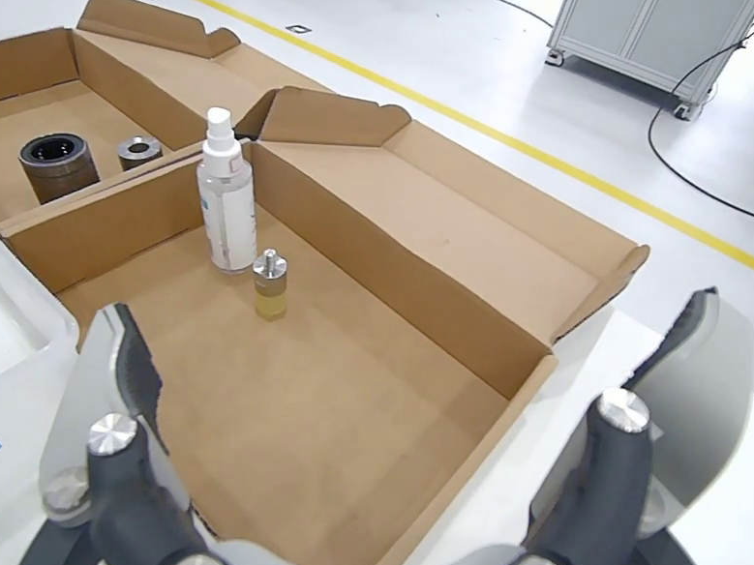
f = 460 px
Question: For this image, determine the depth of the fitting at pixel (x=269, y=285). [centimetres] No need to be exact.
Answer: 36 centimetres

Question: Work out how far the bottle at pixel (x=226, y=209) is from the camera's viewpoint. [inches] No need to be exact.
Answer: 14 inches

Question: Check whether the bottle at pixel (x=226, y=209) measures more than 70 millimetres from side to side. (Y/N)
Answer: N

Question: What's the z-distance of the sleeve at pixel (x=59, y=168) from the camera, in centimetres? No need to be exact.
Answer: 37 centimetres

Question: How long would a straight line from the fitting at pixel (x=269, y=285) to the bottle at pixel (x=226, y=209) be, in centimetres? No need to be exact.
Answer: 7 centimetres

